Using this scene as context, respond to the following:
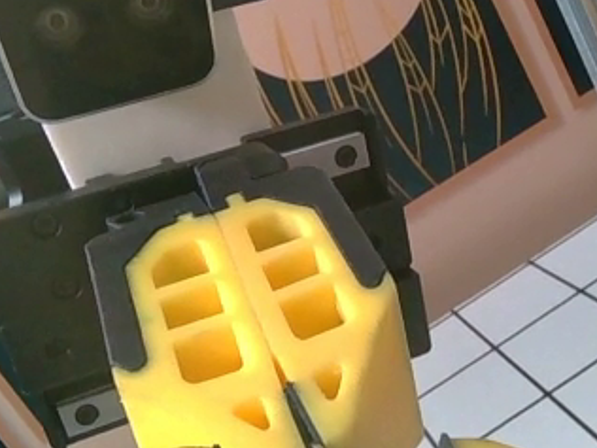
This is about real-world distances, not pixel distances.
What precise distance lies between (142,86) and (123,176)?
22 mm

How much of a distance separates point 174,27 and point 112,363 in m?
0.069

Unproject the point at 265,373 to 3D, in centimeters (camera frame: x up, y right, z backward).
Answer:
(-2.4, -0.5, -12.0)

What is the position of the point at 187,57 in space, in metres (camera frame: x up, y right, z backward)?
(0.035, -0.023, -0.158)

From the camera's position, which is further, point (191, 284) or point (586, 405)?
point (586, 405)

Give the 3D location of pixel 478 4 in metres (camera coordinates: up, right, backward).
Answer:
(0.239, 0.196, -0.802)

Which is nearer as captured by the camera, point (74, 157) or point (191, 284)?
point (191, 284)

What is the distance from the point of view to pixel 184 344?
127mm

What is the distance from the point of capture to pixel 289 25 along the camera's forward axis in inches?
30.35

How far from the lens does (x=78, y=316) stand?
0.173m

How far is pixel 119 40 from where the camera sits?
5.91 inches

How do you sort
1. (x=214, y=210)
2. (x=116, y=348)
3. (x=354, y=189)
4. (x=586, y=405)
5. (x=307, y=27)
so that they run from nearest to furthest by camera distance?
(x=116, y=348) < (x=214, y=210) < (x=354, y=189) < (x=586, y=405) < (x=307, y=27)

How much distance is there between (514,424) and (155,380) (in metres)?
0.539

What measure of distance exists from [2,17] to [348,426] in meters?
0.096

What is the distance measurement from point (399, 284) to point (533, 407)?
1.537 ft

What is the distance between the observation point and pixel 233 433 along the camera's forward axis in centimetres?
11.2

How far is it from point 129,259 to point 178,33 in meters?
0.048

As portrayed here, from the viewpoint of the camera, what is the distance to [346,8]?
2.552ft

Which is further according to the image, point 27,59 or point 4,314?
point 4,314

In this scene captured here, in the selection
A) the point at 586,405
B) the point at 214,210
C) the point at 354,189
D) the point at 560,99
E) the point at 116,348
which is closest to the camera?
the point at 116,348

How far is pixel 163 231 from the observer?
0.495 feet

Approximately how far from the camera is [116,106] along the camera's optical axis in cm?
15.9

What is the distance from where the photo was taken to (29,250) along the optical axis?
0.536ft
